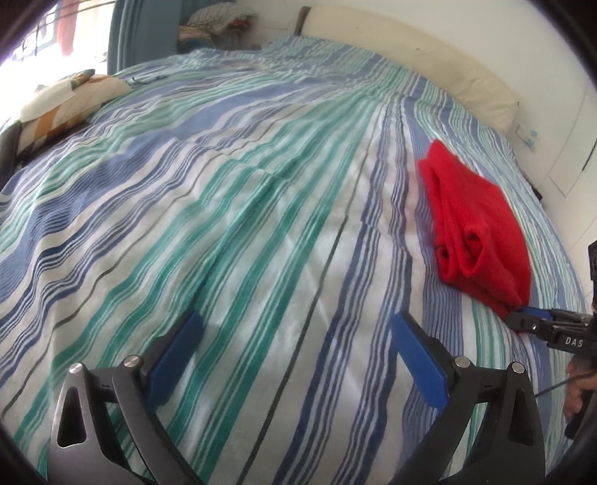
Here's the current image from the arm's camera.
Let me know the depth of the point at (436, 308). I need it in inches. 5.6 in
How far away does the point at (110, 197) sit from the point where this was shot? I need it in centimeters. 13.9 cm
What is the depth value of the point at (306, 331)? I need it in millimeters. 113 mm
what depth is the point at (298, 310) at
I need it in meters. 0.120 m
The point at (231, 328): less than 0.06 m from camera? no
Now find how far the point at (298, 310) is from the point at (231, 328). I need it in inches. 1.4 in
